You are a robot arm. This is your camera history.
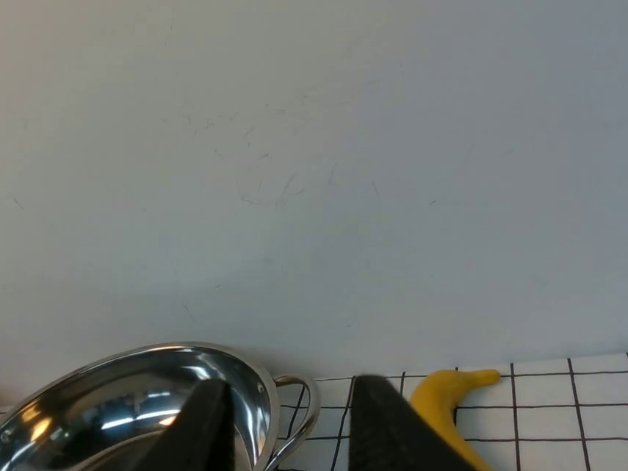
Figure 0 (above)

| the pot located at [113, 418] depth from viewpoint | 61.2 centimeters |
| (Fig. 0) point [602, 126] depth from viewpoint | 51.3 centimeters |
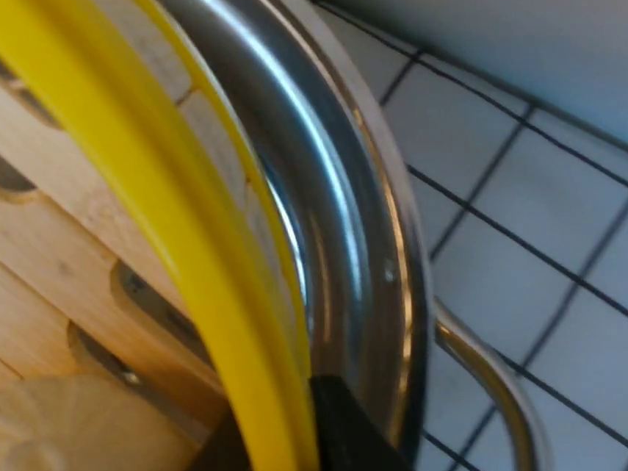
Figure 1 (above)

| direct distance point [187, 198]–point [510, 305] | 20.0 centimeters |
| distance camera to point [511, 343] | 24.2 centimeters |
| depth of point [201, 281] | 6.6 centimeters |
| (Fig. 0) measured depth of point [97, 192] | 59.7 centimeters |
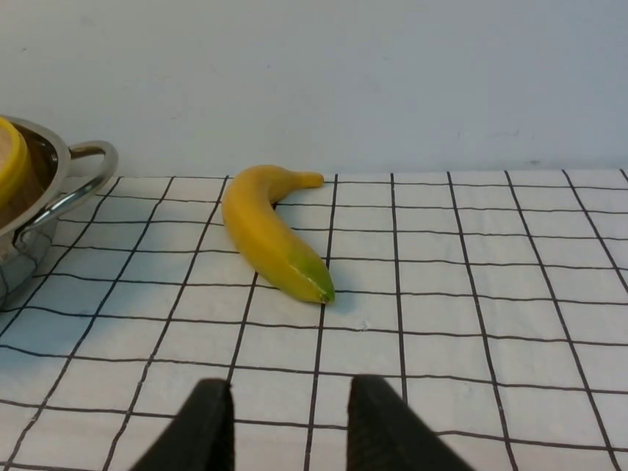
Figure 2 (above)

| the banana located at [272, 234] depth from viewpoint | 44.6 centimeters |
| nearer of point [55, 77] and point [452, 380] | point [452, 380] |
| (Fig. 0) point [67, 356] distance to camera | 69.7 centimeters |
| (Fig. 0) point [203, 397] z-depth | 10.4 centimeters |
